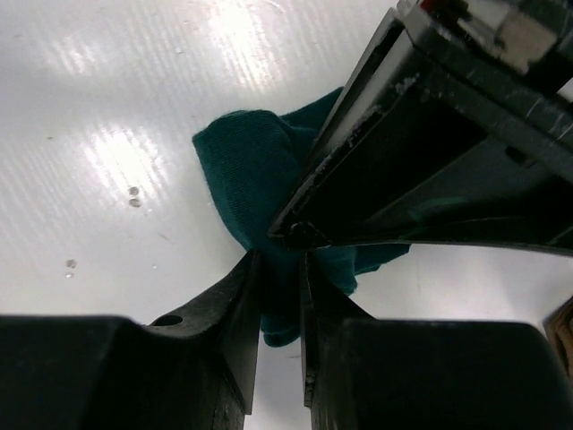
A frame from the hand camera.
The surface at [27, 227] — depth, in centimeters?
15.1
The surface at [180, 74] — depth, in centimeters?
15.3
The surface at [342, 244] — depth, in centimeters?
12.2
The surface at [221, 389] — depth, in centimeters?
6.6
